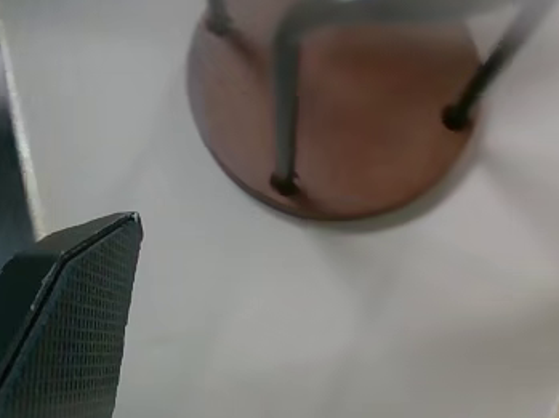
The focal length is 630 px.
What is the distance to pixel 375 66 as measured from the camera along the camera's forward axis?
9.02 inches

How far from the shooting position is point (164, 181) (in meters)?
0.223

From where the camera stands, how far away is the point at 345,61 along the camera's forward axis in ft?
0.752

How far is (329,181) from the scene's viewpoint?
219 millimetres

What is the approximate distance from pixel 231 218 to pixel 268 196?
0.015 metres

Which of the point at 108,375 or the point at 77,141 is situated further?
the point at 77,141

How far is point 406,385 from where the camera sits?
21.1cm

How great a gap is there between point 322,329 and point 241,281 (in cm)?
3.2

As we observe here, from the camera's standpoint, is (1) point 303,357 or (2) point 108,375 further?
(1) point 303,357

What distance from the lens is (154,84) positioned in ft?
0.756

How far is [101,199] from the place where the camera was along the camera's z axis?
221 mm

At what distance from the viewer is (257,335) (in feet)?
0.698

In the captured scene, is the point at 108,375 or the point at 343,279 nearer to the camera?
the point at 108,375

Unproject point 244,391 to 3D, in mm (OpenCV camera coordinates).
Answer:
(-11, 59, 209)

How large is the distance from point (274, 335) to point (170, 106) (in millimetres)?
89

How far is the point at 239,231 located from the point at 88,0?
4.18 inches

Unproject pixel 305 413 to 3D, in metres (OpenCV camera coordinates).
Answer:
(0.008, 0.066, 0.208)

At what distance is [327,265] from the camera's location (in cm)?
21.8

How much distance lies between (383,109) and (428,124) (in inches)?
0.67

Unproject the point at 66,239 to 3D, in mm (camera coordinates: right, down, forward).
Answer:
(-29, 4, 86)

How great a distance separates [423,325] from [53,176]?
13.8 centimetres
